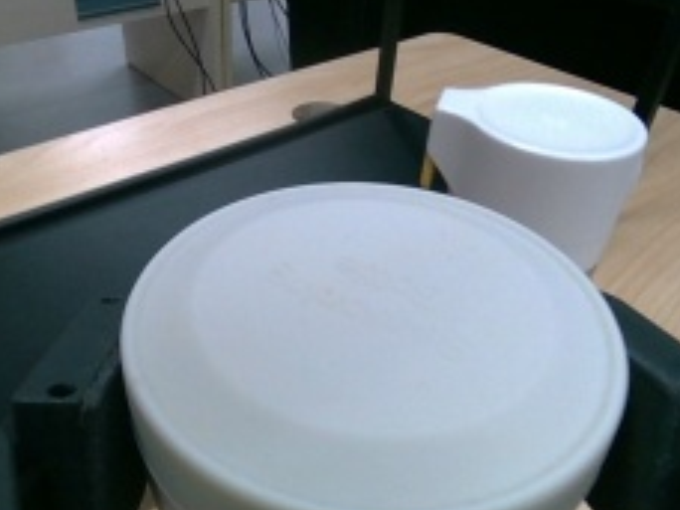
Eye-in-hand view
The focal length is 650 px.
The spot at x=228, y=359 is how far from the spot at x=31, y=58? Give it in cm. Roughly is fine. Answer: About 278 centimetres.
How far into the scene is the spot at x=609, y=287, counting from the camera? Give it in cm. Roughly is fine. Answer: About 39 centimetres.
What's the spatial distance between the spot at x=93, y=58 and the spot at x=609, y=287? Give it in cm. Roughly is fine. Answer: About 250 centimetres.
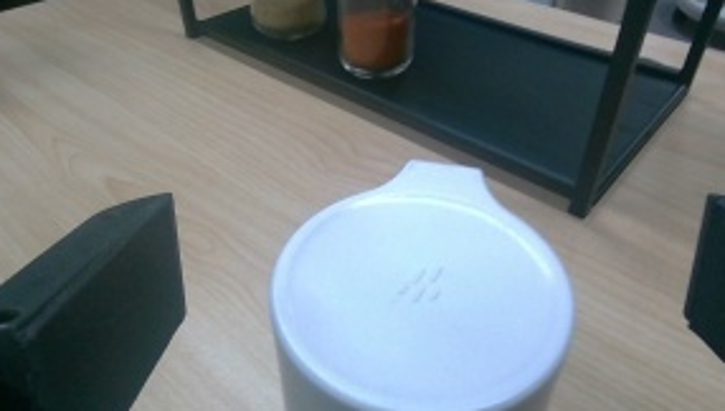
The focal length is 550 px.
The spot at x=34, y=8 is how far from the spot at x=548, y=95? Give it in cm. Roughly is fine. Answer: About 57 centimetres.
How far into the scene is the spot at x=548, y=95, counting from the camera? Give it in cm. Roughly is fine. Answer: About 43 centimetres.
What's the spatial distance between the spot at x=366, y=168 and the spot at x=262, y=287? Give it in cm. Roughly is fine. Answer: About 11 centimetres.
